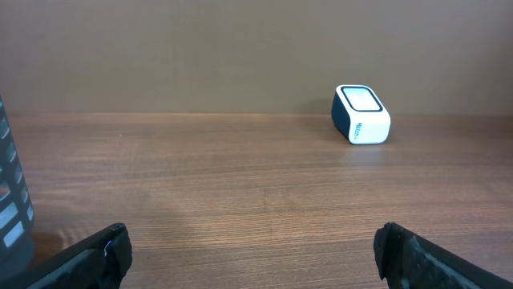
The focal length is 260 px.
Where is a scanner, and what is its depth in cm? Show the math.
Position in the image: (361, 114)
Edges: (331, 114), (389, 114)
Size in the image = 389 - 331 = 58 px
Physical size ≈ 11.9 cm
Depth = focal length · physical size / size in the image = 260 · 11.9 / 58 = 53.3 cm
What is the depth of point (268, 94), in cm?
61.4
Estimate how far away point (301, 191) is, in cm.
39.1
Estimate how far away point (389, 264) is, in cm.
9.0
